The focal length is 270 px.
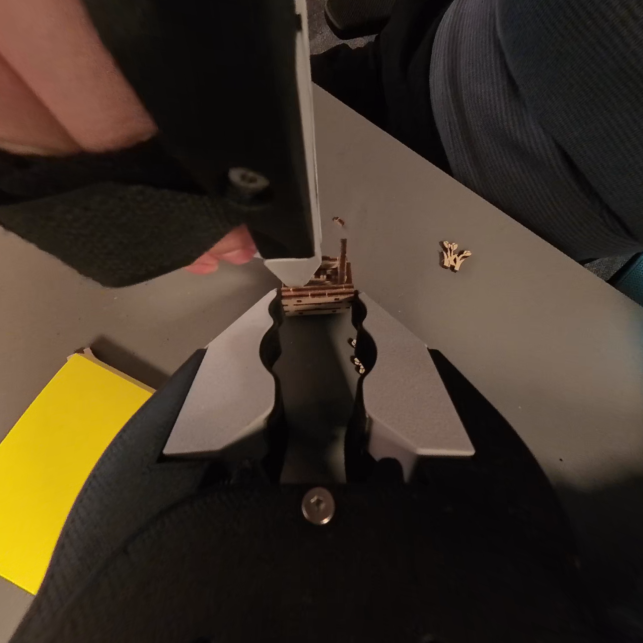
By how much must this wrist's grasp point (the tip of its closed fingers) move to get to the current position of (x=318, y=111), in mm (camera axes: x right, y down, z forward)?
(-2, -144, 52)

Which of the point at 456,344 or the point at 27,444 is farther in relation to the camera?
the point at 456,344

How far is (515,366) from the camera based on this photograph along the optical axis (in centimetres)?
16.2

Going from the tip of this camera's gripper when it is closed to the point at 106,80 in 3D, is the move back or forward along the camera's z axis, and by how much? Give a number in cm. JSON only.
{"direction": "back", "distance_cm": 11.9}

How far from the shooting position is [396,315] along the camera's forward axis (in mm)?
162

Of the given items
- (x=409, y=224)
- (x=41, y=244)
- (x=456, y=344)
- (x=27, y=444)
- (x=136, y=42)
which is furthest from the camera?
(x=409, y=224)

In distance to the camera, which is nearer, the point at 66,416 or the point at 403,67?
the point at 66,416

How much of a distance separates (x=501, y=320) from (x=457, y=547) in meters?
0.159

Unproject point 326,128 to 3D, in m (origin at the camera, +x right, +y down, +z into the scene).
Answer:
(0.004, -0.143, 0.200)

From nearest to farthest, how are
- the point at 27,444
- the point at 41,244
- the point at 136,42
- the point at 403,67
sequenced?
1. the point at 136,42
2. the point at 41,244
3. the point at 27,444
4. the point at 403,67

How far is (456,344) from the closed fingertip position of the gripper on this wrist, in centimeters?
8.6

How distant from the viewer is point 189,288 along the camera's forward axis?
150mm

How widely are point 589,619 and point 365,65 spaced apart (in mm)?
471

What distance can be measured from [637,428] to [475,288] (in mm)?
123

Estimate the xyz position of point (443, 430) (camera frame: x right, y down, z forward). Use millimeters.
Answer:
(31, 27, 68)

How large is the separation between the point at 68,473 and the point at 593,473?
0.257m

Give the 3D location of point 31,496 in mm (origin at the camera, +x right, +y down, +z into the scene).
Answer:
(-115, 70, 107)

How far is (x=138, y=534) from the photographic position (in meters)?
0.048

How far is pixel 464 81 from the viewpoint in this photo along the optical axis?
9.39 inches

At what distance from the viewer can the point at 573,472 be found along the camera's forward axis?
0.147 metres

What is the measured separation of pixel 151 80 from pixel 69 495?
15.2 cm

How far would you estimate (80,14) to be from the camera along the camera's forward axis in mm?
29

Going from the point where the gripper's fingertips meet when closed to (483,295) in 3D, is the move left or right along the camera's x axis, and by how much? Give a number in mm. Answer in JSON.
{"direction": "right", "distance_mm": 105}

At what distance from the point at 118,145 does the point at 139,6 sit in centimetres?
2.4

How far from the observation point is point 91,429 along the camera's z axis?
0.116 metres

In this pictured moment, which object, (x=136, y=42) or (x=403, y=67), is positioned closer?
(x=136, y=42)

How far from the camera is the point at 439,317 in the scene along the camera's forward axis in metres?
0.165
